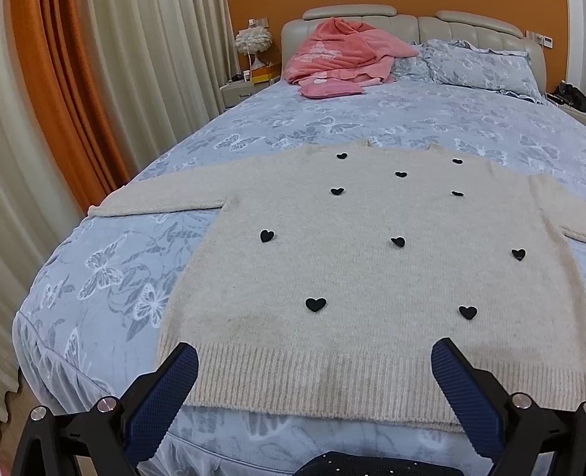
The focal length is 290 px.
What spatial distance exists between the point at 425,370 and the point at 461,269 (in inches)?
5.16

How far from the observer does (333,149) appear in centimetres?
57.3

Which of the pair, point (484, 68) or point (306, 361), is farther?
point (484, 68)

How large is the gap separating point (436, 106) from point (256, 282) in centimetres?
91.2

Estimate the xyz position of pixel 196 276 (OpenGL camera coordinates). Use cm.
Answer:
(-12.1, -4.7, -34.4)

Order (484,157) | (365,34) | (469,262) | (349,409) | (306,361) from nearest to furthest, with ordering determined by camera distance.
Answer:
(349,409) < (306,361) < (469,262) < (484,157) < (365,34)

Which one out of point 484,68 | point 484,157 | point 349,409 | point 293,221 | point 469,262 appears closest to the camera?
point 349,409

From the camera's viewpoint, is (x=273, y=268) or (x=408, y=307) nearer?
(x=408, y=307)

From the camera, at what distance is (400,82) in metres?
1.199

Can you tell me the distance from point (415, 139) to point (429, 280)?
0.447 m

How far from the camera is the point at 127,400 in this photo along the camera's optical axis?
0.068 metres

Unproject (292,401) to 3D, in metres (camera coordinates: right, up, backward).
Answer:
(-0.002, -0.136, -0.212)

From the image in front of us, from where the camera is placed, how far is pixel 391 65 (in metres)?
1.244

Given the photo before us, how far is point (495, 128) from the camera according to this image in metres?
0.662

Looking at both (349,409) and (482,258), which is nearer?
(349,409)

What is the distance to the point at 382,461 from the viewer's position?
13.9 centimetres

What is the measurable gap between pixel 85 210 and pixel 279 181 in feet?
3.515

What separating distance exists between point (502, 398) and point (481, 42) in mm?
2101

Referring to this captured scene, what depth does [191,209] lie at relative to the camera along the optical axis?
0.489m

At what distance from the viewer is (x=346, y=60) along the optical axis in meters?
1.268

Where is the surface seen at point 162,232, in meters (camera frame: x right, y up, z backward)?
(-0.218, 0.011, -0.446)

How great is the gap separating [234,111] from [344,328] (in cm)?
104.1

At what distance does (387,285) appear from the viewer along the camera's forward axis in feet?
0.930
